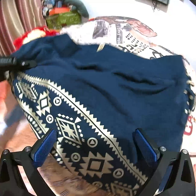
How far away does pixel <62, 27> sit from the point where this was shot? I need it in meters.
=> 0.744 meters.
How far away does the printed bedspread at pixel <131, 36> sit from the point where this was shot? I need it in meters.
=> 0.346 meters.
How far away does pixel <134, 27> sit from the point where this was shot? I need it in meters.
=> 0.355 meters.
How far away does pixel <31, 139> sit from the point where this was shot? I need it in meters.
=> 0.129 meters.
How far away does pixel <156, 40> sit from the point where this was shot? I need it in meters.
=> 0.343 meters.
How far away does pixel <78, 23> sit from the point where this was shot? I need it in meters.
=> 1.177 meters.
